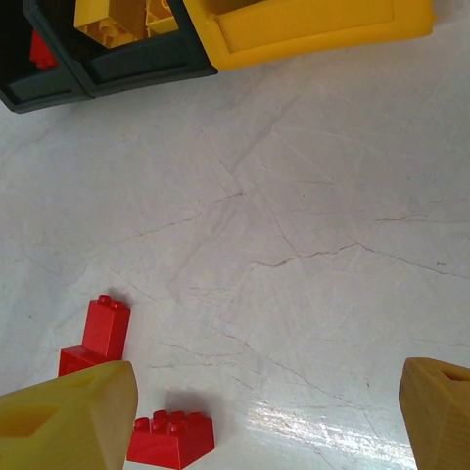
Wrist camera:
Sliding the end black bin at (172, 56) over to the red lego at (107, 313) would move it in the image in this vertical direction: down.
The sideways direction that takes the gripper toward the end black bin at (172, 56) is left.
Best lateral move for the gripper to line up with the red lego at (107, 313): left.
